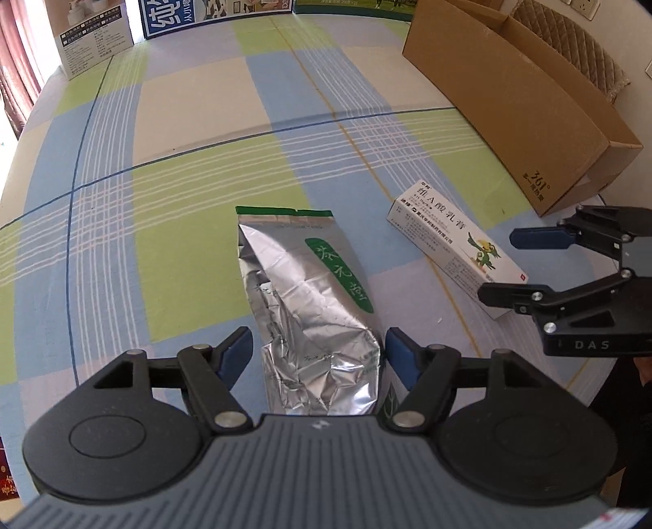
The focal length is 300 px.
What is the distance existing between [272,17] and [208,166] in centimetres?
40.2

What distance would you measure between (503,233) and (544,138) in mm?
118

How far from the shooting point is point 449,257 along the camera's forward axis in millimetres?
218

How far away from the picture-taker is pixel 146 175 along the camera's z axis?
0.792 feet

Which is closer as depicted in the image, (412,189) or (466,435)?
(466,435)

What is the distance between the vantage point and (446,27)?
0.956 feet

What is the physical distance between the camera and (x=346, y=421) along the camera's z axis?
60 mm

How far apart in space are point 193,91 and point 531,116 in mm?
384

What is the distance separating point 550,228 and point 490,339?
3.92 inches

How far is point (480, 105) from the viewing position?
306mm

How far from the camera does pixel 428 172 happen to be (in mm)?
282

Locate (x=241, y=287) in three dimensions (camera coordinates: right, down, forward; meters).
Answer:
(-0.055, 0.020, 0.207)

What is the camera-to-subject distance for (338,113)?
306 mm

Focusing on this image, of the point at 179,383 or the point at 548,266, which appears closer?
the point at 179,383

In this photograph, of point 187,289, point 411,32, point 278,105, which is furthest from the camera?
point 411,32

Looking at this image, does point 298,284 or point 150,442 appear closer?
point 150,442

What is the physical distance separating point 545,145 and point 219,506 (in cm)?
36.1

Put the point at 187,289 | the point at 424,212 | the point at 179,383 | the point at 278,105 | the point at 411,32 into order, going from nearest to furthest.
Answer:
the point at 179,383 < the point at 187,289 < the point at 424,212 < the point at 278,105 < the point at 411,32

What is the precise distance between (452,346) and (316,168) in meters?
0.19

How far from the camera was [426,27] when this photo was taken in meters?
0.32

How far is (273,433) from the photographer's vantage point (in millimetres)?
56

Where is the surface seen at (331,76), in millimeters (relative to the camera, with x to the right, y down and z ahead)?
(14, -234, 340)

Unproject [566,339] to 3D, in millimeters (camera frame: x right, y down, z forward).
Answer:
(124, 41, 112)
